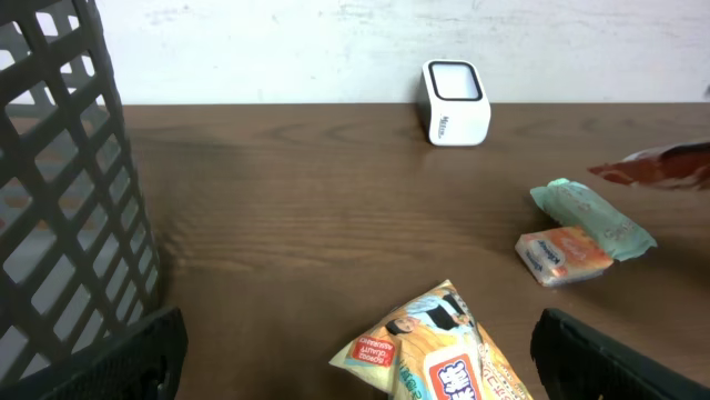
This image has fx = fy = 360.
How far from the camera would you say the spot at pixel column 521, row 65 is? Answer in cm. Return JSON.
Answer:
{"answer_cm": 60.9}
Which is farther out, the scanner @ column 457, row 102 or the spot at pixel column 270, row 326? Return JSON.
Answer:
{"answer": "scanner @ column 457, row 102"}
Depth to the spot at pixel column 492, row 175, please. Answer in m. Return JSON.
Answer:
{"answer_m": 0.486}
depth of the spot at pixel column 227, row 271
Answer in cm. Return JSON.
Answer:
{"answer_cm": 34.0}
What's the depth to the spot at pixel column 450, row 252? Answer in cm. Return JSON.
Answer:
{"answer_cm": 37.7}
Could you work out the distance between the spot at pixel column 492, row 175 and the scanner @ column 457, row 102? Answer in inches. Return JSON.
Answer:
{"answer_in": 4.3}
